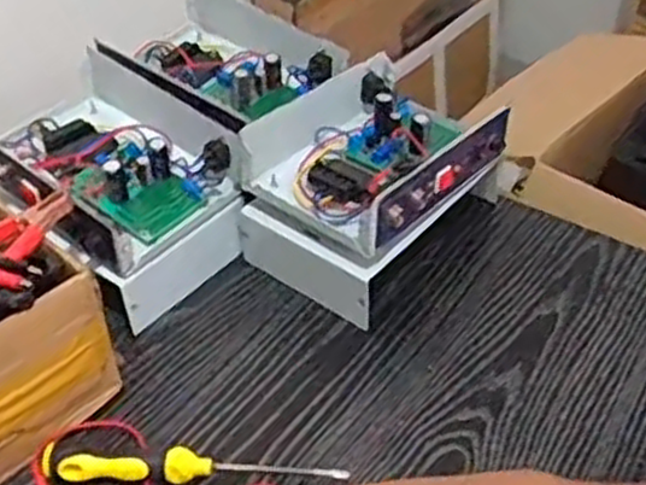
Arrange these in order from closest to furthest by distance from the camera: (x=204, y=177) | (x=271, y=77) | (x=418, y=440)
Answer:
(x=418, y=440), (x=204, y=177), (x=271, y=77)

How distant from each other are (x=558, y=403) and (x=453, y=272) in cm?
15.4

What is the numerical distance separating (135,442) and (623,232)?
49.4 cm

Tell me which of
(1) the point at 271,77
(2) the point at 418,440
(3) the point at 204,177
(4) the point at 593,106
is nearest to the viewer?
(2) the point at 418,440

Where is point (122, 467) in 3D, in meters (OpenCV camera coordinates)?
(-0.141, 0.158, 0.611)

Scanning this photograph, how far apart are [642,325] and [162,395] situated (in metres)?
0.41

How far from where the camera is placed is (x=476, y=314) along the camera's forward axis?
2.436 feet

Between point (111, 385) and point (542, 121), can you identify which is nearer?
point (111, 385)

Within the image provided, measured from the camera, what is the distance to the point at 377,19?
1.84m

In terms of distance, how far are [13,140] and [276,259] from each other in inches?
10.17

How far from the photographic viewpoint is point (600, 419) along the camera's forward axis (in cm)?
66.7

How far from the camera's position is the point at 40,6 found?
1.25 m

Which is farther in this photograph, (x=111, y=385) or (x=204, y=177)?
(x=204, y=177)

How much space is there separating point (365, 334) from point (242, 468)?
0.551 feet

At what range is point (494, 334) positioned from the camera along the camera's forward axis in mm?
725

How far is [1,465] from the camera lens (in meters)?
0.62

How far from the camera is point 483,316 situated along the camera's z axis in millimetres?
740

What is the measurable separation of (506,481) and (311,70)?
0.58 m

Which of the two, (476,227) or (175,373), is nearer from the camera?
(175,373)

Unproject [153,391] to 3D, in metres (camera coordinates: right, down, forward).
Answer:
(-0.134, 0.118, 0.690)

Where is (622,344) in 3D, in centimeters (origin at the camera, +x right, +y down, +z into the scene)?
(25.3, 8.6, 72.3)

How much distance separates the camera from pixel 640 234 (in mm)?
831

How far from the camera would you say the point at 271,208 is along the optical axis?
73.4cm
